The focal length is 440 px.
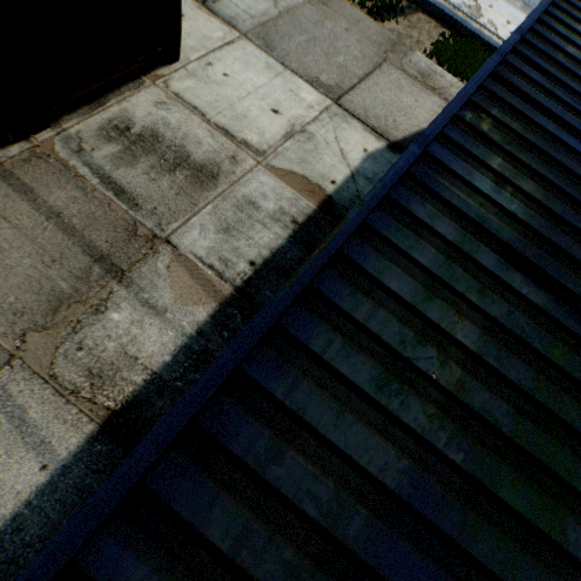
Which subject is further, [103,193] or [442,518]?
[103,193]

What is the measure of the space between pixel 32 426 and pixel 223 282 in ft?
7.79

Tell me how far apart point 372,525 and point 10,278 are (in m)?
4.68

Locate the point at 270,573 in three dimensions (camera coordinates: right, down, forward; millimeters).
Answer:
(-68, 1085, 1761)

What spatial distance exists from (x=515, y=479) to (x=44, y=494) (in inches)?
157

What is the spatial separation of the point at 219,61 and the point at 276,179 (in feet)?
8.35

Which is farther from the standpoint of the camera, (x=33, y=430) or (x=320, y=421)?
(x=33, y=430)

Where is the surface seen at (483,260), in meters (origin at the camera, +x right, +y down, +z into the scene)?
(1.25, -0.20, 2.73)

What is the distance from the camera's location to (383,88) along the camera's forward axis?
7.98m

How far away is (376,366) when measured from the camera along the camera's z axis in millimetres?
2247

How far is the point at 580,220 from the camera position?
3.12 metres

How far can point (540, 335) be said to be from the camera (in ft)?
8.40

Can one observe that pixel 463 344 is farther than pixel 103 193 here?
No

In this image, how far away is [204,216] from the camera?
587 cm

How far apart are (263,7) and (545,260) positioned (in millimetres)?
7824

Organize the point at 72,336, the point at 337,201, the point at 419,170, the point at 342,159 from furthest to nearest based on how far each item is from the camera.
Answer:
the point at 342,159, the point at 337,201, the point at 72,336, the point at 419,170

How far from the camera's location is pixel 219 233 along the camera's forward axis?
19.1ft

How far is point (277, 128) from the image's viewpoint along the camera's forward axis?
6893 mm

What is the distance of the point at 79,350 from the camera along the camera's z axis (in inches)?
189

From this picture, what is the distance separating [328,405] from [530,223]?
2037mm

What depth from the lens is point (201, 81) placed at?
22.9 feet

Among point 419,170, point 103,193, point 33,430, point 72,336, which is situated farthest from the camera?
point 103,193

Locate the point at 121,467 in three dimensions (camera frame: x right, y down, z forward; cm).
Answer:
(-61, 65, 172)
